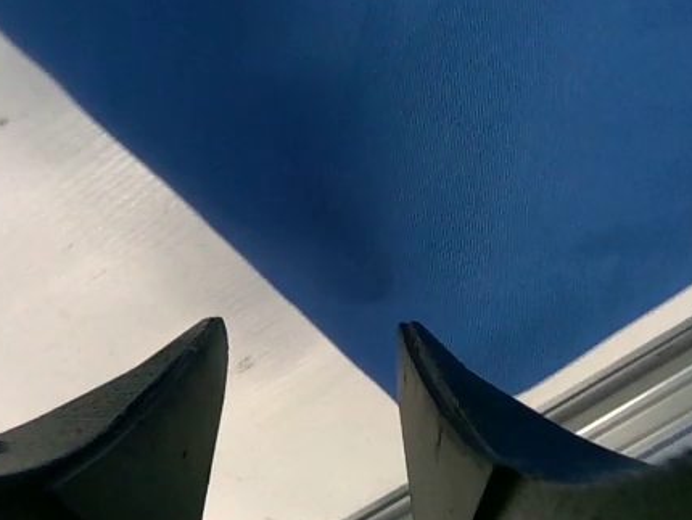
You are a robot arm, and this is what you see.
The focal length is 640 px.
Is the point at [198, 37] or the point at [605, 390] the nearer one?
the point at [198, 37]

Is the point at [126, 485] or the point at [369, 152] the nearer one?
the point at [126, 485]

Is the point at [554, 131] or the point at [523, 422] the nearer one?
the point at [523, 422]

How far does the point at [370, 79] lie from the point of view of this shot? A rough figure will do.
139 millimeters

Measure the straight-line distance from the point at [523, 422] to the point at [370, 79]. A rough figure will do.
83 millimeters

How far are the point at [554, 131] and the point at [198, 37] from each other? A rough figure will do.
83 millimeters

